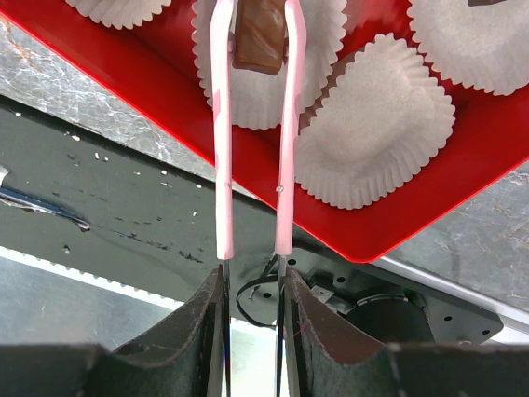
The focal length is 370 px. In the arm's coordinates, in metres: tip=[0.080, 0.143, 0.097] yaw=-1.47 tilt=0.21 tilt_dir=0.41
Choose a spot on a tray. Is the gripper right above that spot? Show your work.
Tray: pixel (144, 62)
Where the gripper would land: (265, 167)
Gap right in the image: about -0.054 m
Gap up in the image: about 0.066 m
Image right, in the arm's axes = (cos(yaw), sin(yaw)) = (cos(-1.47), sin(-1.47)) = (0.101, -0.995)
Image up, in the arm's axes = (-sin(yaw), cos(yaw)) = (0.995, 0.101)
Move = gap right * image right + gap up * image up = -0.054 * (0.101, -0.995) + 0.066 * (0.995, 0.101) = (0.060, 0.060) m
Goal = tip + move = (0.080, 0.143) + (0.060, 0.060) = (0.140, 0.203) m
Length of the move = sqrt(0.060^2 + 0.060^2) = 0.085 m
Lined up (within 0.02 m)? 0.085 >= 0.02, so no
